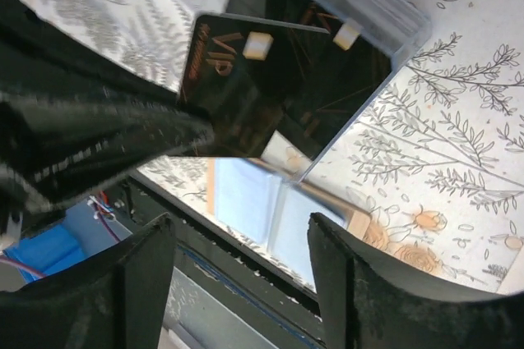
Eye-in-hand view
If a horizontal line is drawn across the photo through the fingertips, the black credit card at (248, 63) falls above it.
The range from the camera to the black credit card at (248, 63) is 0.148 m.
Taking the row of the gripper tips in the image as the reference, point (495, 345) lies below it.
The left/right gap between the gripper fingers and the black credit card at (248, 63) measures 0.003 m to the right.
